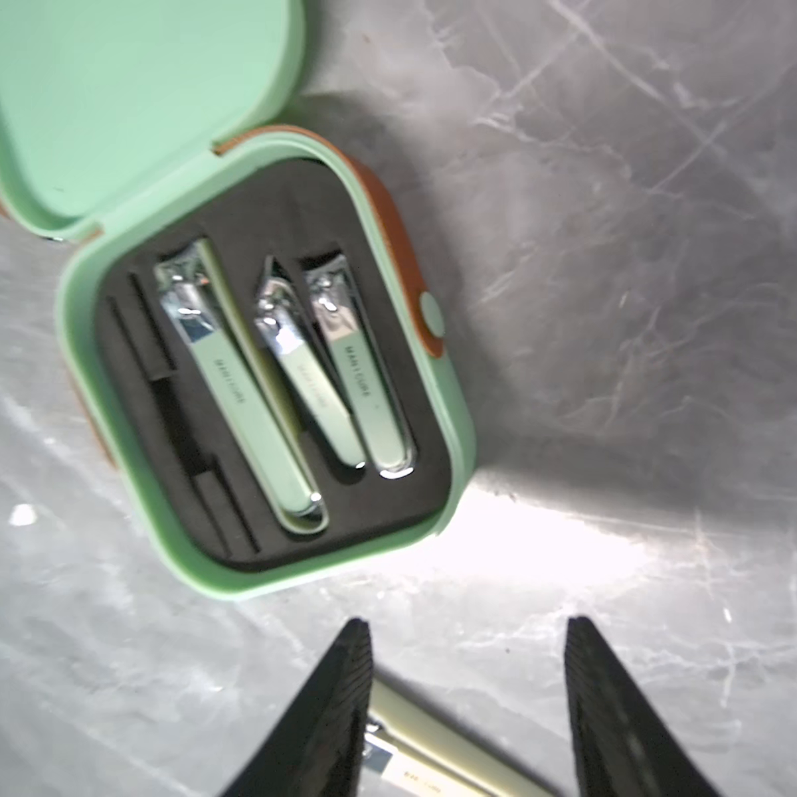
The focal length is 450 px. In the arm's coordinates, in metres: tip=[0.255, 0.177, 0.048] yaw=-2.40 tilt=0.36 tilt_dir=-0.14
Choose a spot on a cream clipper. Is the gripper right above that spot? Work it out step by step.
Cream clipper: pixel (438, 753)
Spot straight below the gripper: (480, 539)
Offset right in the image ≈ -0.010 m
Offset up in the image ≈ -0.068 m
Image right, in the arm's axes = (cos(yaw), sin(yaw)) = (cos(-2.40), sin(-2.40)) = (-0.737, -0.675)
Image up, in the arm's axes = (-sin(yaw), cos(yaw)) = (0.675, -0.737)
Move = offset right * image right + offset up * image up = -0.010 * (-0.737, -0.675) + (-0.068) * (0.675, -0.737) = (-0.039, 0.057) m
Target = tip + move = (0.255, 0.177) + (-0.039, 0.057) = (0.216, 0.234) m
Distance to move = sqrt((-0.039)^2 + 0.057^2) = 0.069 m
Lined up (within 0.02 m)? 0.069 >= 0.02, so no
